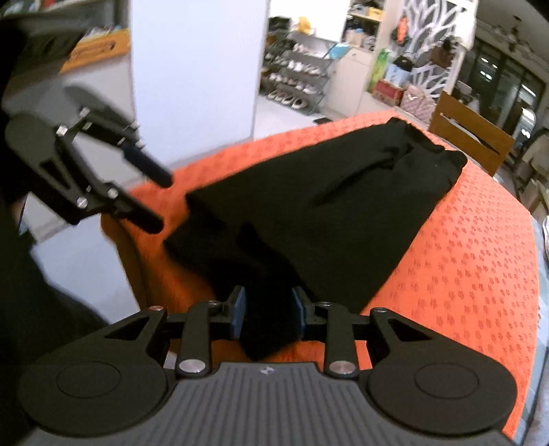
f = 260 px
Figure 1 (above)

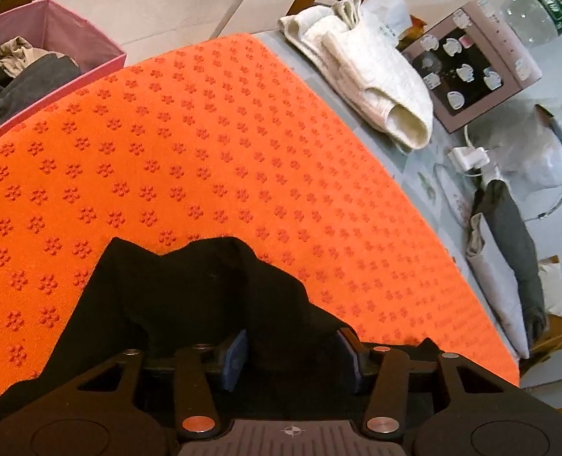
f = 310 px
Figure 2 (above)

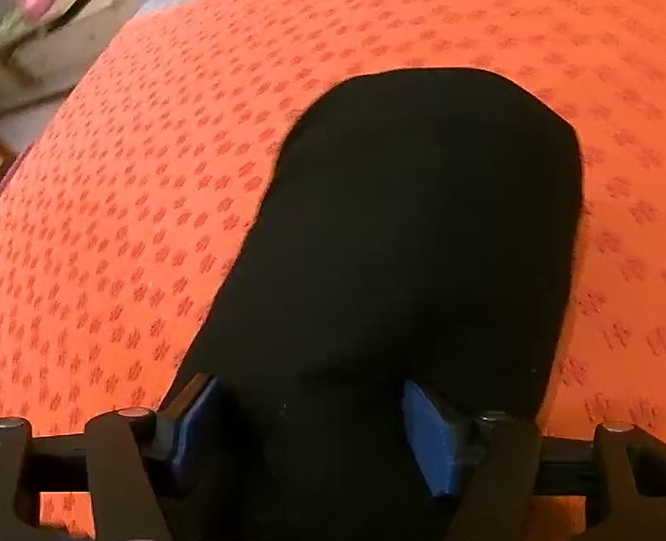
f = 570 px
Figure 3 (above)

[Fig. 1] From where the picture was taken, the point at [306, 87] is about 2.48 m away.
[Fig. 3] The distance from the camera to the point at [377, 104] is 0.17 m.
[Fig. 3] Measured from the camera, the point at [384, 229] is 0.15 m away.
